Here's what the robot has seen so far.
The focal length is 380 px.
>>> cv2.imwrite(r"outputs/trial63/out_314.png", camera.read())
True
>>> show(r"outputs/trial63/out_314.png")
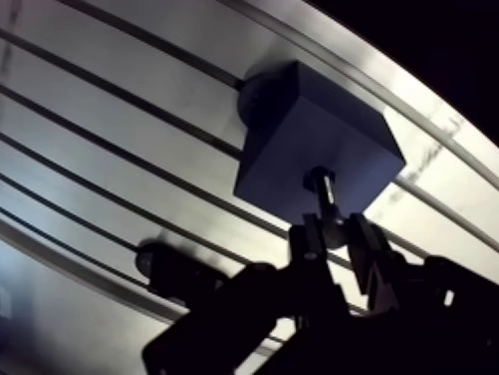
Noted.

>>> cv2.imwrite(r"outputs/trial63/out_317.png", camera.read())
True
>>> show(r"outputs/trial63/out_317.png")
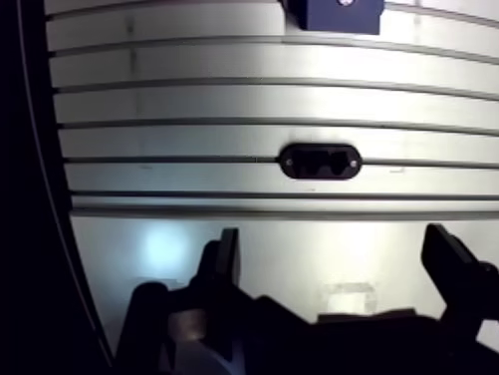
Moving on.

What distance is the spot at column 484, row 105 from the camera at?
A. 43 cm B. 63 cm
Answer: A
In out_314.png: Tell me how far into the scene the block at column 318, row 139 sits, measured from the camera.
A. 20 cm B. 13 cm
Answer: A
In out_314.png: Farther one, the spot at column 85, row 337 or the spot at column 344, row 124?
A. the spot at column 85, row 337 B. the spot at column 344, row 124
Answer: A
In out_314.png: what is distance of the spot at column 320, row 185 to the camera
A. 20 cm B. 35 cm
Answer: A
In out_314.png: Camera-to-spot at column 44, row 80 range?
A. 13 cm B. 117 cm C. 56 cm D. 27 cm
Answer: D
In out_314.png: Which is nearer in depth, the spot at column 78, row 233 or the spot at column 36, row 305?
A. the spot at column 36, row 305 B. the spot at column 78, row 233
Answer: B
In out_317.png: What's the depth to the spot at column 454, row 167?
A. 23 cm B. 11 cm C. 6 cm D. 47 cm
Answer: D
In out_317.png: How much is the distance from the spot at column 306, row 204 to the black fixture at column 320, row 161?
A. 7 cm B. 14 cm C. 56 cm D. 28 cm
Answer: A
